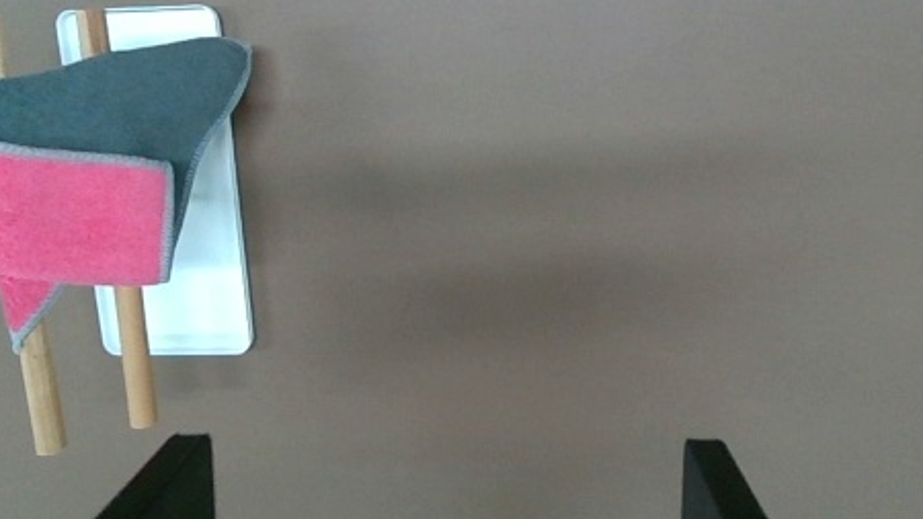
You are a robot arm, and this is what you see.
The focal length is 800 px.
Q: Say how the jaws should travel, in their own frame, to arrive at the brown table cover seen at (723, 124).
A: 151 millimetres right, 50 millimetres up, 352 millimetres forward.
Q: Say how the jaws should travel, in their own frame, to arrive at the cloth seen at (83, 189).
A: 205 millimetres left, 22 millimetres up, 243 millimetres forward.
